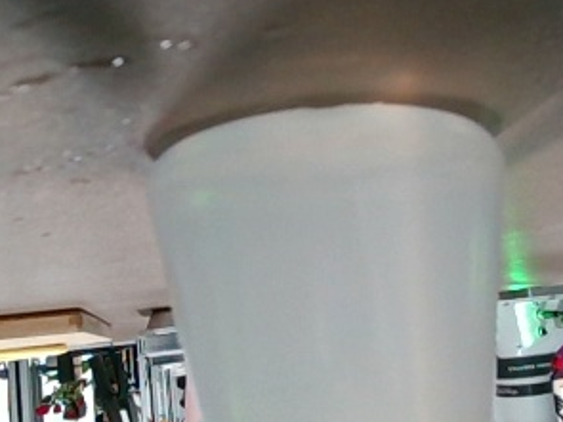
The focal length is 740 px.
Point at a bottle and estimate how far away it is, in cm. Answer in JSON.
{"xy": [333, 338], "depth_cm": 13.2}
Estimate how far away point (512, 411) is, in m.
1.303
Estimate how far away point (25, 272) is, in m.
0.286
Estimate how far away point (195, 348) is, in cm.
14.4
